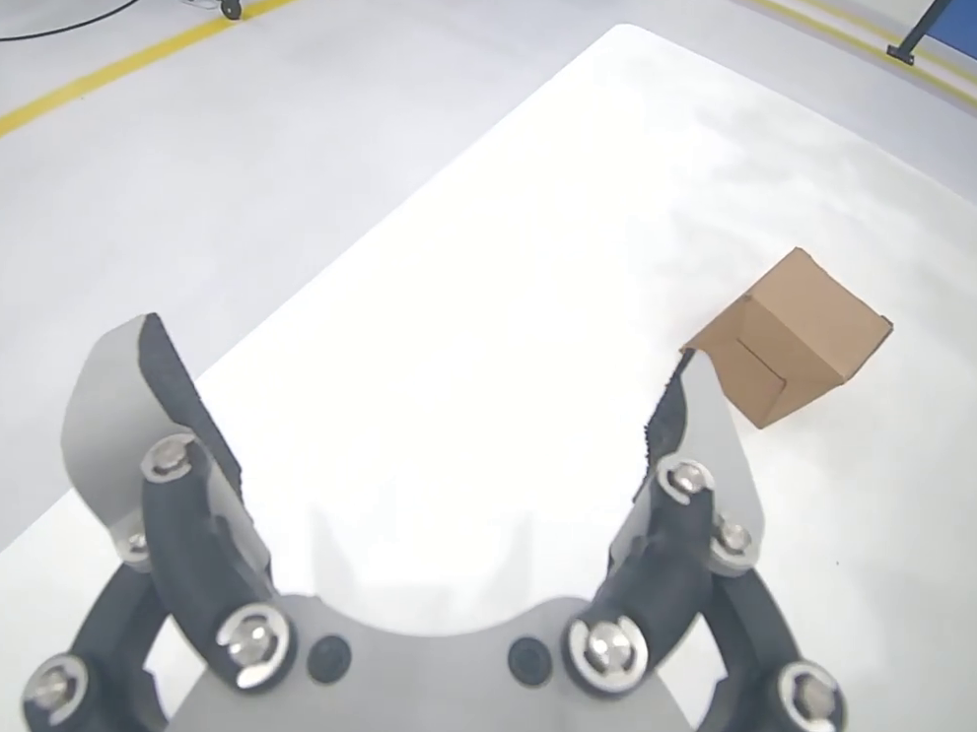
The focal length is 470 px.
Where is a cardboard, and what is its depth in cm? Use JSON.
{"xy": [798, 332], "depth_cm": 29.5}
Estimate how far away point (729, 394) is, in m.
0.353
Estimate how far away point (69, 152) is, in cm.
130.8
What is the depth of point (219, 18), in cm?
176.3
